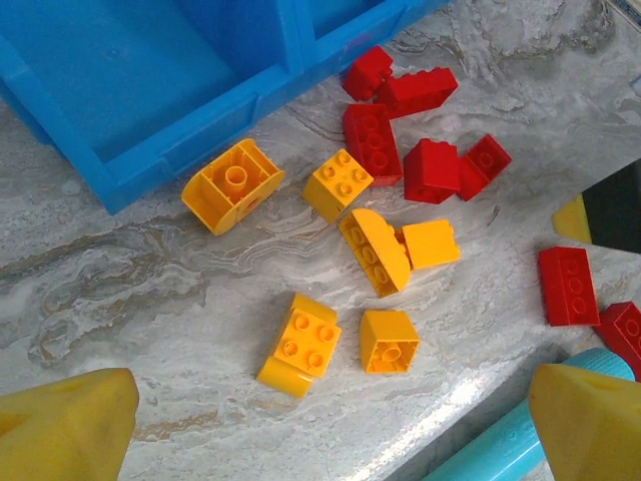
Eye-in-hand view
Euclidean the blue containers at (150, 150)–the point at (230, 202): 5.3 centimeters
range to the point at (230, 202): 23.9 centimeters
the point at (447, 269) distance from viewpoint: 31.5 centimeters
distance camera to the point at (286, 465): 24.5 centimeters
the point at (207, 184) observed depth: 24.1 centimeters
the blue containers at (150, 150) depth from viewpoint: 22.1 centimeters
